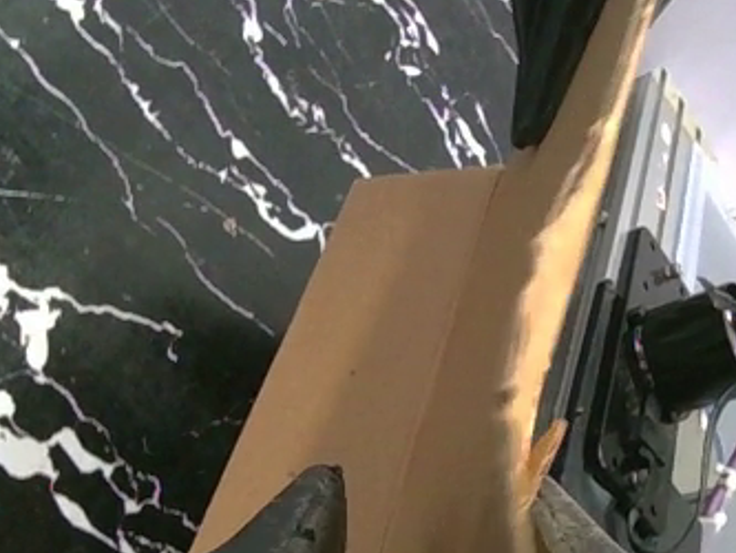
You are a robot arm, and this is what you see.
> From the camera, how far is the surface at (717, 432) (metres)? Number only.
0.587
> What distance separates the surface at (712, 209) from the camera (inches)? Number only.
28.8
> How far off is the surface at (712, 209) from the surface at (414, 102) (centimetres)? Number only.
37.7
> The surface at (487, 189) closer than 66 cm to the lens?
yes
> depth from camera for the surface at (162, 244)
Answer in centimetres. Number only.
30.2
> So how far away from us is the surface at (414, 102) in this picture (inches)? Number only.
17.6
